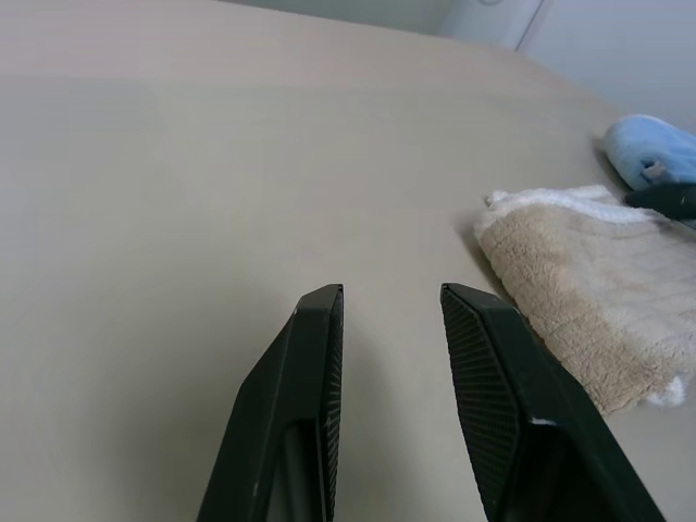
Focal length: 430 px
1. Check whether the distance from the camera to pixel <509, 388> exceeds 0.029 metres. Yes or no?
yes
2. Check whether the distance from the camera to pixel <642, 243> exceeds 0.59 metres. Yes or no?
no
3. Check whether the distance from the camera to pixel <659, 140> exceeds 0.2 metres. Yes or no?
yes
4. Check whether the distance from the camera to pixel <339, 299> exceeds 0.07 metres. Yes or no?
yes
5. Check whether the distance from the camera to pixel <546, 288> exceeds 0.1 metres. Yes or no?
yes
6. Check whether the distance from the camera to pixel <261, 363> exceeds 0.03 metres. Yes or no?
yes
